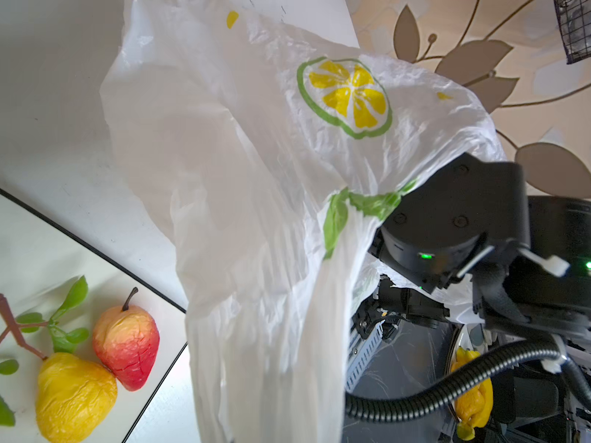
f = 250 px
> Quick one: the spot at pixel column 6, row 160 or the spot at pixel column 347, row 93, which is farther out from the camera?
spot at pixel column 6, row 160
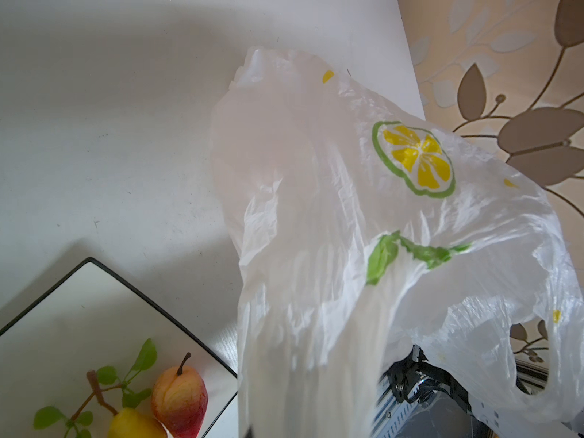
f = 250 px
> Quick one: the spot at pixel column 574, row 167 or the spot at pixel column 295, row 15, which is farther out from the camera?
spot at pixel column 574, row 167
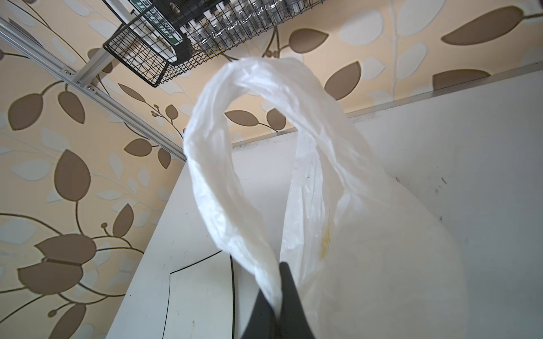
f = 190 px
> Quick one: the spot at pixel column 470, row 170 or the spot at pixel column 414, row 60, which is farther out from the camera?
spot at pixel column 414, row 60
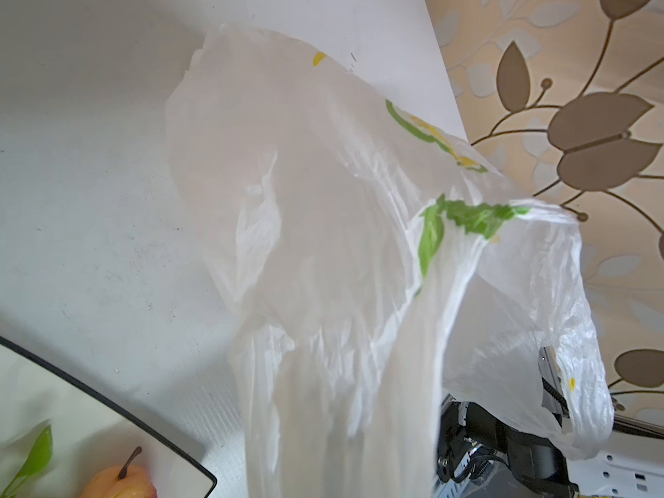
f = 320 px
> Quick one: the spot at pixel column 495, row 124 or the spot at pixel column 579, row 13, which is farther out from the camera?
spot at pixel column 495, row 124
